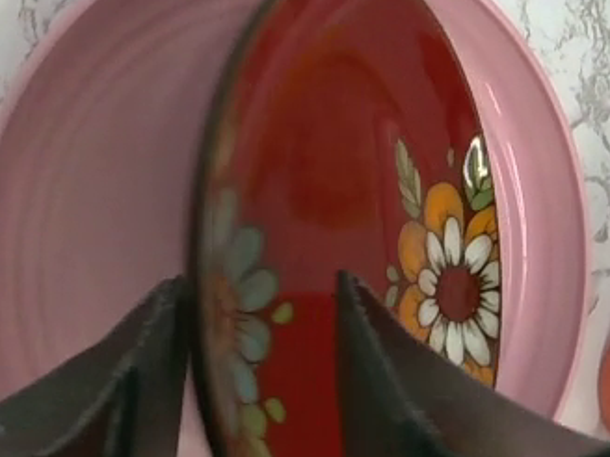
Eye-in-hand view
Along the viewing direction, how far away is the dark red patterned plate @ x=341, y=184?
[A] 194 mm [B] 42 mm [C] 90 mm [D] 420 mm
[A]
What is the depth value of the larger pink plate @ x=71, y=242?
[A] 194 mm [B] 138 mm
[A]
Estimate depth: the point at x=490, y=301.
[A] 453 mm [B] 243 mm
[B]
I'd like the distance from the camera to the point at x=144, y=398.
[A] 98 mm [B] 57 mm
[A]
Is the gap between the camera and the point at x=430, y=417 smaller than 200 mm?
[A] No [B] Yes
[B]
Give the depth of the point at x=376, y=112 relative to the camera.
[A] 203 mm [B] 49 mm [C] 100 mm
[A]
How far from the camera would you say the point at x=413, y=6 is?
[A] 713 mm [B] 1311 mm [C] 387 mm [D] 211 mm
[D]
Work out how far the point at x=361, y=65 is from the camera's viewpoint.
[A] 105 mm [B] 198 mm [C] 56 mm [D] 29 mm
[B]
